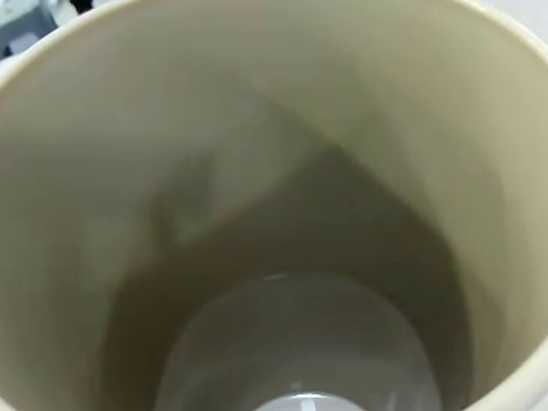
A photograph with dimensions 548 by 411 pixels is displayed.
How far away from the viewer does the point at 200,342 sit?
0.157m

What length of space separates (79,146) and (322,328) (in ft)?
0.294

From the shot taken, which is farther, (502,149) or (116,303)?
(116,303)

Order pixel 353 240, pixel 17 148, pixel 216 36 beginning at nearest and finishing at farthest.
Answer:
pixel 17 148
pixel 216 36
pixel 353 240

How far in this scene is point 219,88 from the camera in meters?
0.126

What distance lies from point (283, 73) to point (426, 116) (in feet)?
0.113

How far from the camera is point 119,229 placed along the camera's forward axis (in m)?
0.128

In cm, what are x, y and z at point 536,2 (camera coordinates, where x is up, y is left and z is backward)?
(17.6, -22.9, -41.5)

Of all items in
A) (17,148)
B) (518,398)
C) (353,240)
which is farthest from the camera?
(353,240)

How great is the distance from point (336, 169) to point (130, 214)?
52mm

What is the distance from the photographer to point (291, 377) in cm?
16.2

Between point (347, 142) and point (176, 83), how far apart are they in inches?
1.69

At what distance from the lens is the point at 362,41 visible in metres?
0.115

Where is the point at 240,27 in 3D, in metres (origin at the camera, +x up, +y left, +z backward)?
(0.040, 0.008, -0.119)

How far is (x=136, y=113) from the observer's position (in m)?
0.121

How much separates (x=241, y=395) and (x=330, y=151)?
79 millimetres

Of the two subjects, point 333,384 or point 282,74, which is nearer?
point 282,74

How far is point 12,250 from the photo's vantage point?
97mm

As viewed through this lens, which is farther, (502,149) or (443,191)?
(443,191)

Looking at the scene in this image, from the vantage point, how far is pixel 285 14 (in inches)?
4.61

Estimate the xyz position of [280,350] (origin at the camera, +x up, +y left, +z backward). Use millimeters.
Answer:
(-44, -2, -162)

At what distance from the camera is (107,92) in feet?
0.376

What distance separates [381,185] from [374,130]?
1.5 centimetres
